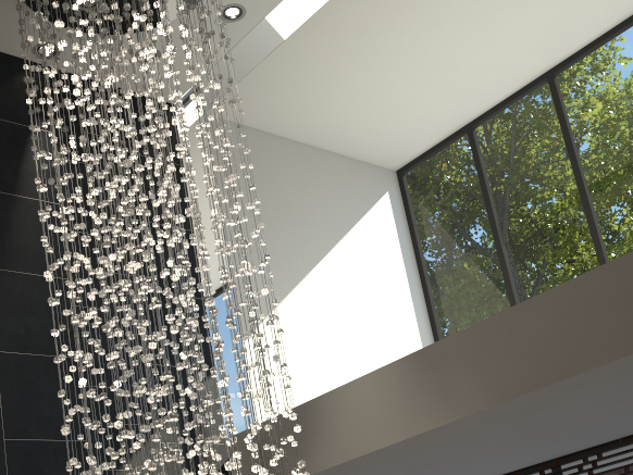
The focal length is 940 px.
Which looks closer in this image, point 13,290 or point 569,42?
point 13,290

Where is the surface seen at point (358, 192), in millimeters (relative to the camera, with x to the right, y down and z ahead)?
(380, -389, 8803)

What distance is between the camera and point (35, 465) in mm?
5442

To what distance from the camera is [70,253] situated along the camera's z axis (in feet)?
16.9

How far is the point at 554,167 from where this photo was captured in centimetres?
807

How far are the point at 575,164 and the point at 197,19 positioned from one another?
3.39 meters

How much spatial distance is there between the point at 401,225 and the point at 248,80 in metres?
2.28

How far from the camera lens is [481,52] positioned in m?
7.84

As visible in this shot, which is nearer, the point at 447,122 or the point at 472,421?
the point at 472,421

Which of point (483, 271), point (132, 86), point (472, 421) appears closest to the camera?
point (472, 421)

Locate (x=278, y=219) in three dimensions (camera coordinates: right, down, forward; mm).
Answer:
(-314, -141, 7907)

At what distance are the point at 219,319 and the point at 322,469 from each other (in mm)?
1451

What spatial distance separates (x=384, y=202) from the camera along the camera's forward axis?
9.02 meters

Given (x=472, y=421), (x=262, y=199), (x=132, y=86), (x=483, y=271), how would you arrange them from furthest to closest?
(x=483, y=271), (x=262, y=199), (x=132, y=86), (x=472, y=421)

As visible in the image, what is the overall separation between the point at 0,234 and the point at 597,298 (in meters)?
3.66

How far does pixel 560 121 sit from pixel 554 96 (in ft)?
0.78

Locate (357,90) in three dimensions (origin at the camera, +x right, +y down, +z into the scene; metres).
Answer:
(0.33, -1.17, 7.98)

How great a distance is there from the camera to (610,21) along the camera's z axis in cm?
779

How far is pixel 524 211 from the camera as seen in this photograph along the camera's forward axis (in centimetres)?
821

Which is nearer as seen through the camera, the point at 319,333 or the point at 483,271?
the point at 319,333

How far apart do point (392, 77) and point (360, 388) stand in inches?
115

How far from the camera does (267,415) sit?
516cm

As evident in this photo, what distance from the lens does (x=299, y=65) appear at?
7518 mm
